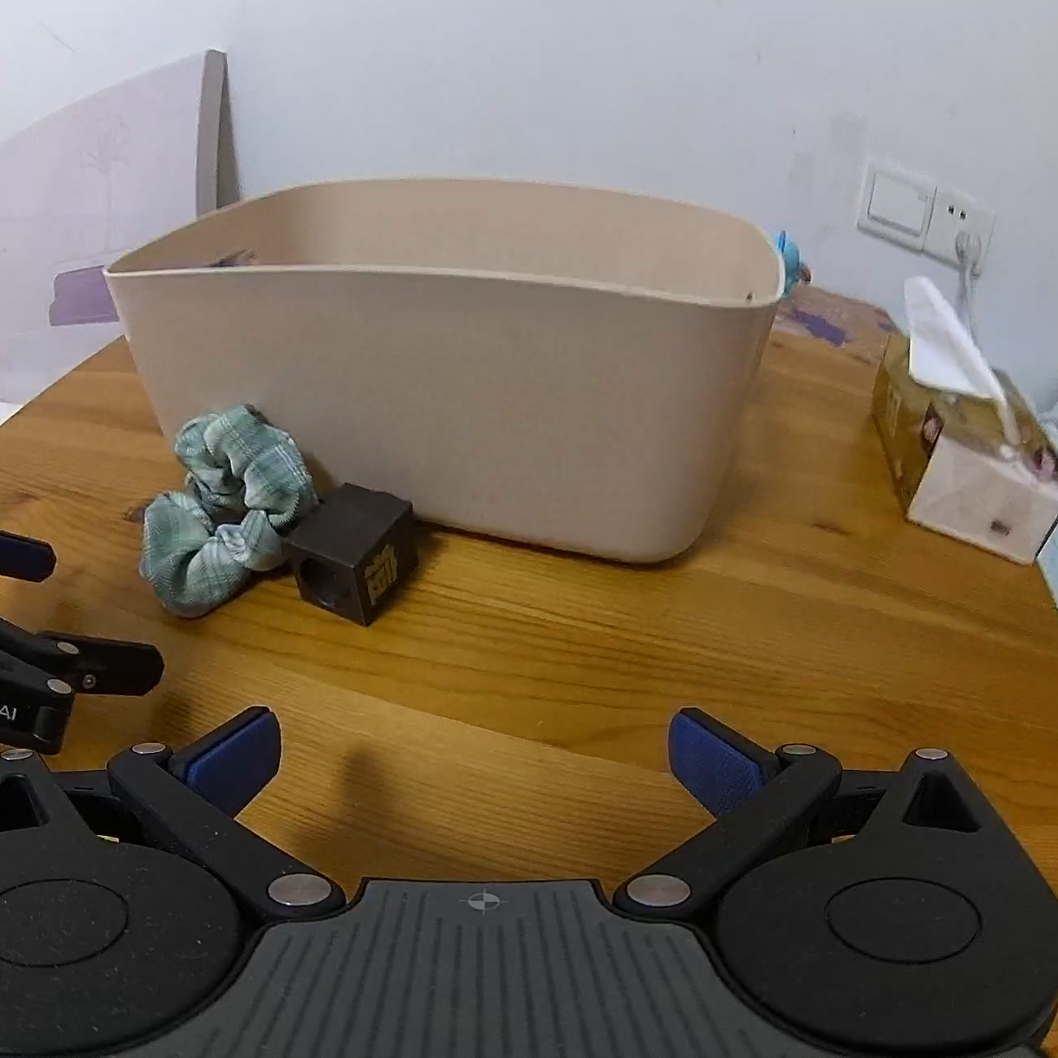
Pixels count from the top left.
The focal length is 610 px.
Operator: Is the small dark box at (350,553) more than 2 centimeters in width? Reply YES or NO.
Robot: YES
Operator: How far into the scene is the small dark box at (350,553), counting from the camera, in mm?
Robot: 209
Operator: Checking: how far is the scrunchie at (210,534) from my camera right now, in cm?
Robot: 24.3
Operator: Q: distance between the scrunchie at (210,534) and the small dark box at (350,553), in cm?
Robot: 7.9
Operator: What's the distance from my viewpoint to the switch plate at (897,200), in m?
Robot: 0.460
